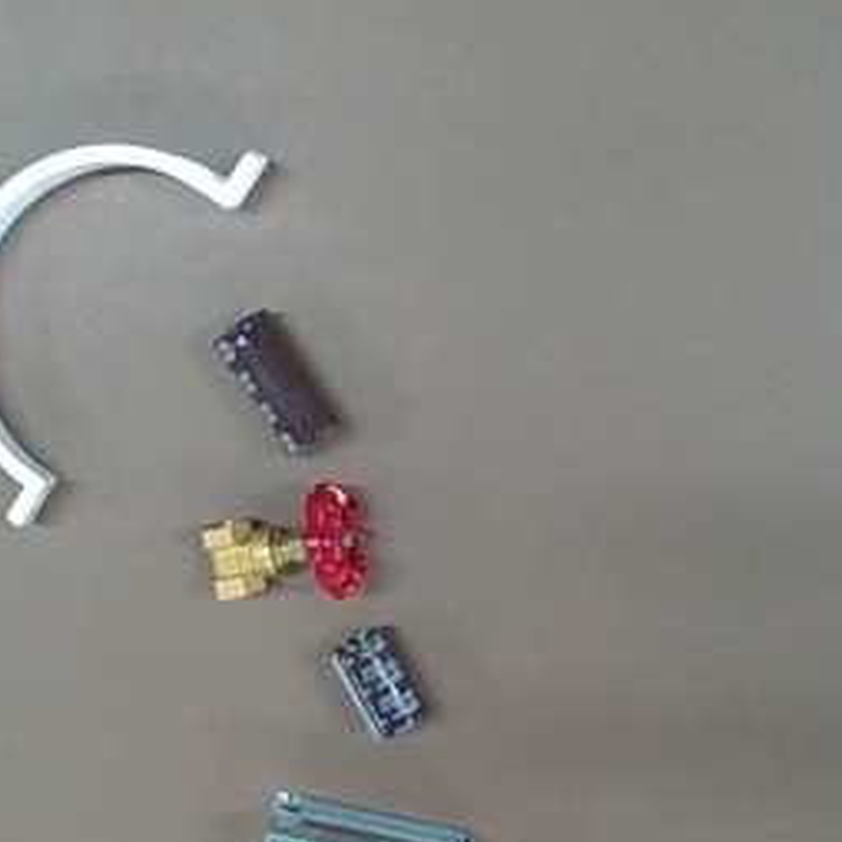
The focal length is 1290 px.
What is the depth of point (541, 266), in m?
0.58
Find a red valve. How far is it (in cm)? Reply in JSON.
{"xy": [336, 535], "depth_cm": 56.6}
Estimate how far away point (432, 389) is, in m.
0.59
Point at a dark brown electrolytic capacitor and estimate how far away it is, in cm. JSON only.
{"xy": [256, 349], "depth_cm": 56.5}
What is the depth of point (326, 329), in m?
0.59
